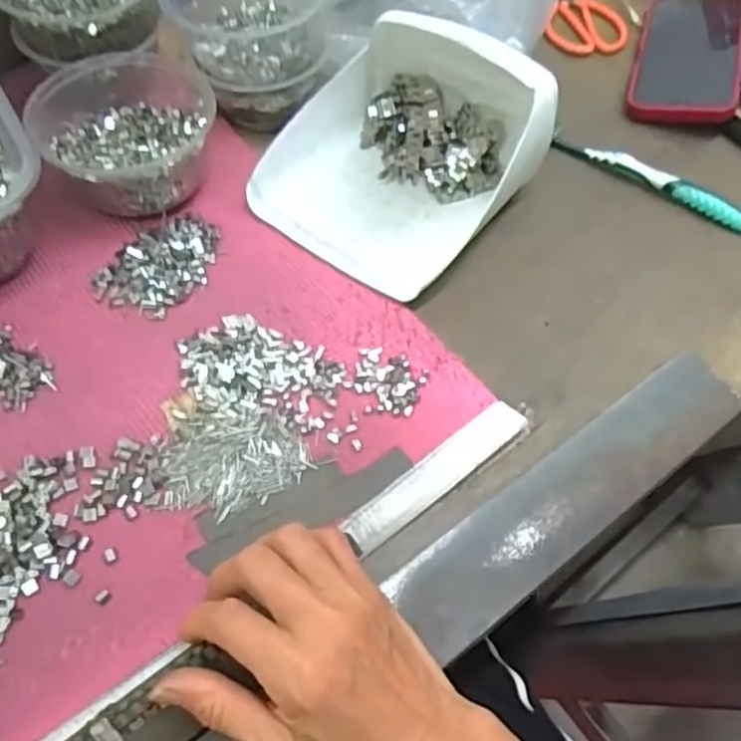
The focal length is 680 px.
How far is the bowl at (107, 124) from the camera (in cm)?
46.4
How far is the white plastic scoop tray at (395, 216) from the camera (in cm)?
45.2
